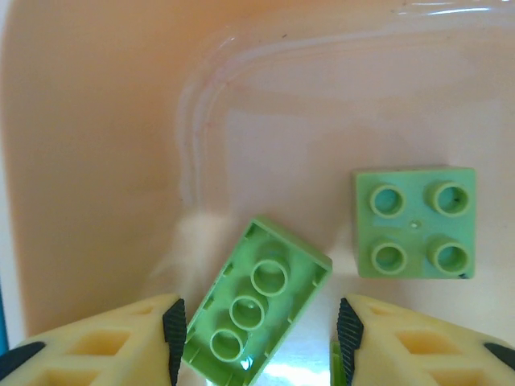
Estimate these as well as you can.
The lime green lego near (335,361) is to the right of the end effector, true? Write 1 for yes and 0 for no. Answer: 1
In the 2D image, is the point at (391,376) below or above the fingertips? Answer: The point at (391,376) appears below the fingertips in the 2D image.
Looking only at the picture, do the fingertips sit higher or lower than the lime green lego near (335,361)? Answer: The fingertips are higher in the picture.
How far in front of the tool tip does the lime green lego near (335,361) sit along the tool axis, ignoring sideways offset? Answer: The lime green lego near (335,361) is 0.5 cm ahead.
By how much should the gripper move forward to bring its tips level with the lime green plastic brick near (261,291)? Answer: It's 1.2 cm.
